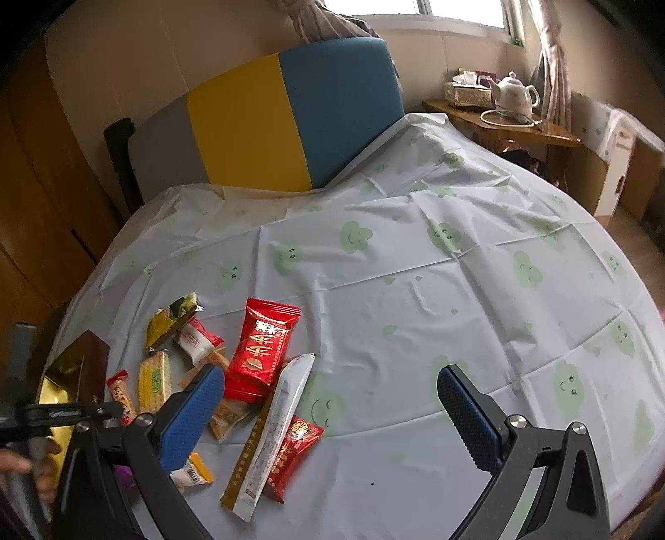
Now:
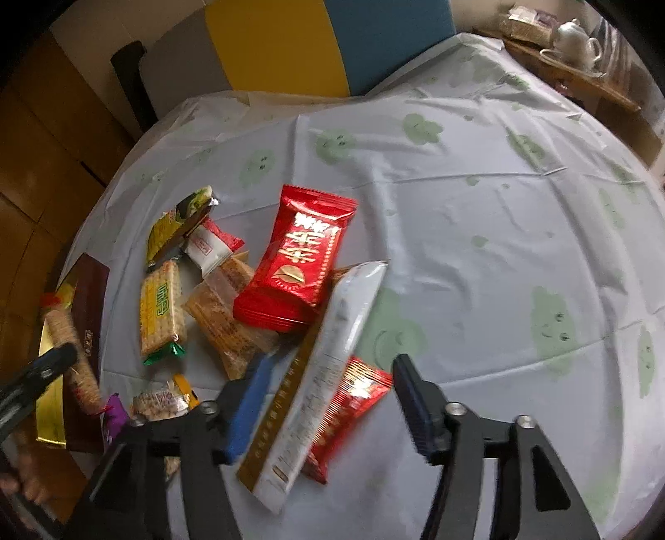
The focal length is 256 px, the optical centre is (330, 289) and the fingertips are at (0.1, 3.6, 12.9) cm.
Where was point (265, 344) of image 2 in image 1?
[239, 410]
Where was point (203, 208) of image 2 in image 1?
[190, 312]
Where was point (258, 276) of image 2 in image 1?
[232, 365]
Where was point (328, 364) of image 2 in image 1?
[278, 421]
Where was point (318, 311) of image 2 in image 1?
[272, 388]
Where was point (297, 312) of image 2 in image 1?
[258, 389]
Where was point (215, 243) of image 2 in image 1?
[201, 339]
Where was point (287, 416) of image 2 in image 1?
[254, 455]
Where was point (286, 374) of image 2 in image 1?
[252, 429]
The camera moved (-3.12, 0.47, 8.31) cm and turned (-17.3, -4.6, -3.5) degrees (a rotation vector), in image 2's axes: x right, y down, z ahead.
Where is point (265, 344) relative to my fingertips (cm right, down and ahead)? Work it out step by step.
Same point in image 1: (239, 410)
Lens distortion: too large to triangulate
Depth ~ 16.4 cm
Right of the camera ~ -4.3 cm
Down from the camera ~ 3.6 cm
Offset = (right, down, depth) - fingertips = (-4.3, 3.6, 16.4) - (0.1, 3.6, 12.9) = (-4.4, 0.0, 3.5) cm
Is that point where the fingertips would close? no
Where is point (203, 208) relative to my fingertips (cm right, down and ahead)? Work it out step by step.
Same point in image 1: (190, 312)
Lens distortion: too large to triangulate
Depth ~ 20.6 cm
Right of the camera ~ -11.7 cm
Down from the camera ~ -7.5 cm
Offset = (right, down, depth) - fingertips = (-11.7, -7.5, 20.6) - (0.1, 3.6, 12.9) = (-11.8, -11.1, 7.7) cm
Is that point where the fingertips would close? no
